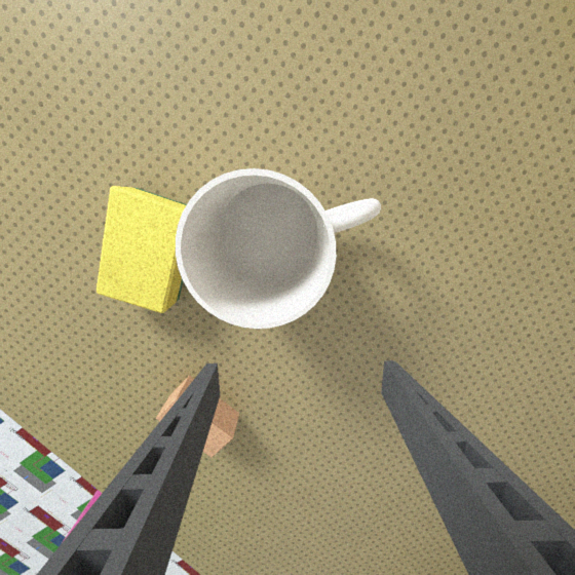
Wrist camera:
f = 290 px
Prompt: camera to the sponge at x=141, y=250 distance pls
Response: The sponge at x=141, y=250 sits about 219 mm away.

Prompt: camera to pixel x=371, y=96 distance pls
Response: Pixel x=371, y=96 sits about 216 mm away.

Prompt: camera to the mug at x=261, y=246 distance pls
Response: The mug at x=261, y=246 sits about 247 mm away.

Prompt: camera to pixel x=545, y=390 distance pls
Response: Pixel x=545, y=390 sits about 287 mm away.

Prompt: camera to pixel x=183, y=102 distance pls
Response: Pixel x=183, y=102 sits about 219 mm away.

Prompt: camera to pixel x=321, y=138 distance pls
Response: Pixel x=321, y=138 sits about 225 mm away.

